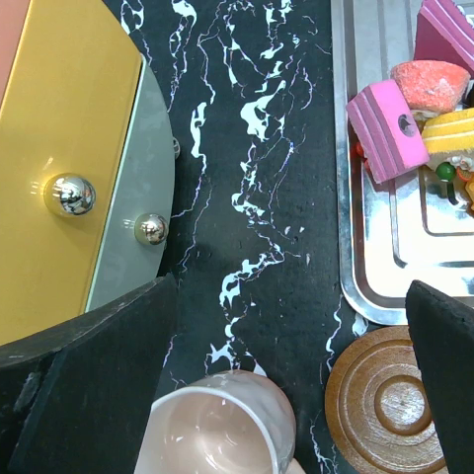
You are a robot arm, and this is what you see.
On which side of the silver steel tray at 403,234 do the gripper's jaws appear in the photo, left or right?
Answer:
left
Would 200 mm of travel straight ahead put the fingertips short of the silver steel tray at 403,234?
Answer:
no
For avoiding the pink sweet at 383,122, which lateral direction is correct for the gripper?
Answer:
left
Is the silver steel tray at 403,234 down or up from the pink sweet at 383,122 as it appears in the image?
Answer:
down
